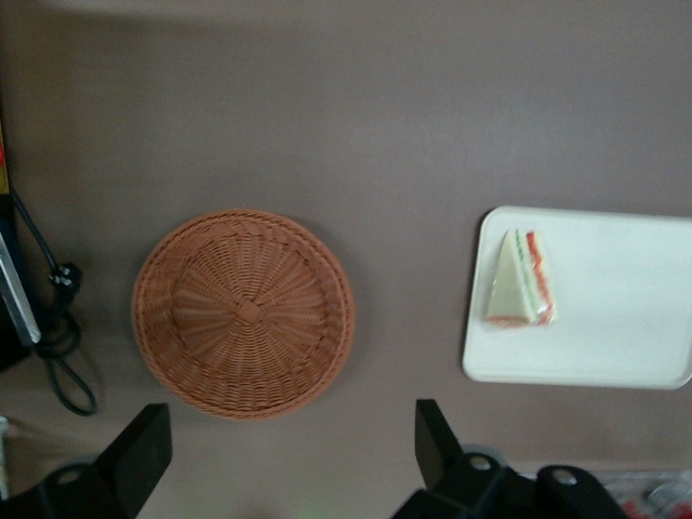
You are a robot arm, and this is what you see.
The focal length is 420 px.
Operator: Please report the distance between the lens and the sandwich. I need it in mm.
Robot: It's 598 mm away.
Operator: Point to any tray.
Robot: (616, 346)
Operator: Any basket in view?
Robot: yes
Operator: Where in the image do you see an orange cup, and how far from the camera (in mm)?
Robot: This photo doesn't show any orange cup.
